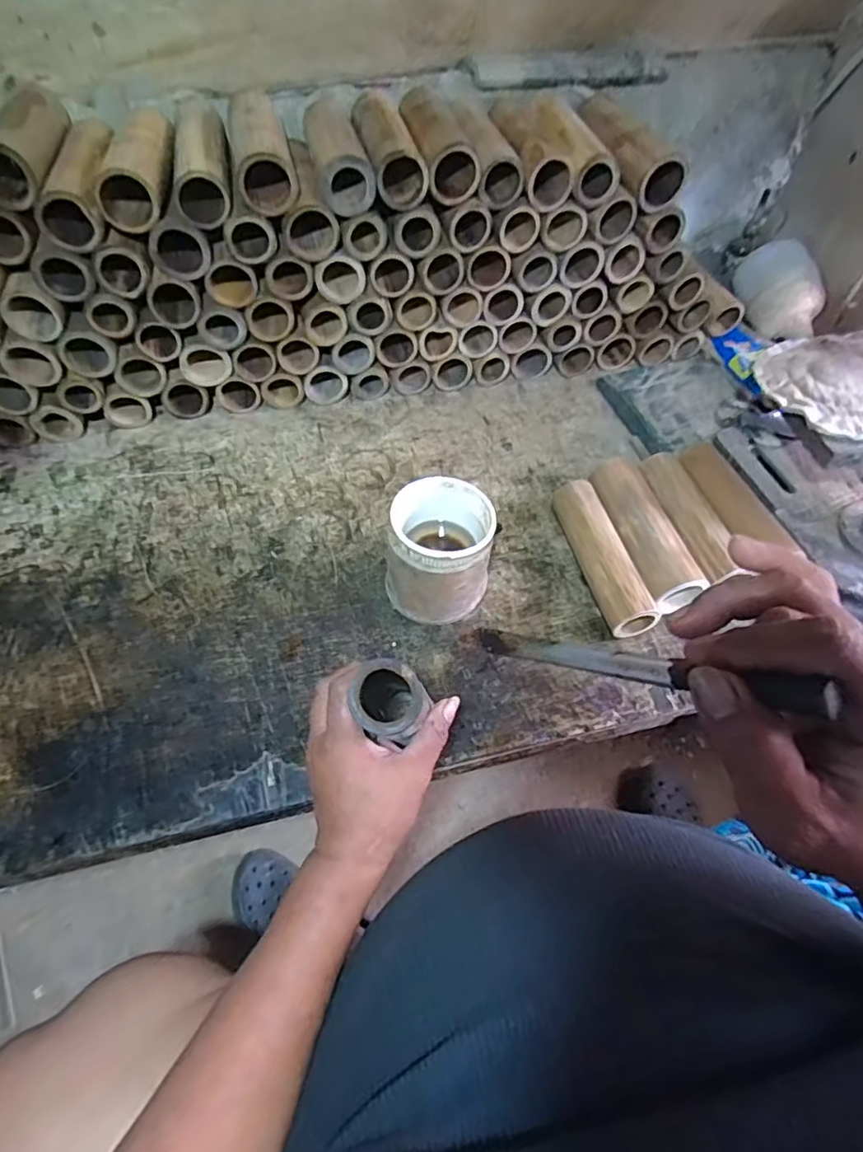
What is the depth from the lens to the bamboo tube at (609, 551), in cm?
62.9
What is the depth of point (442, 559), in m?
0.542
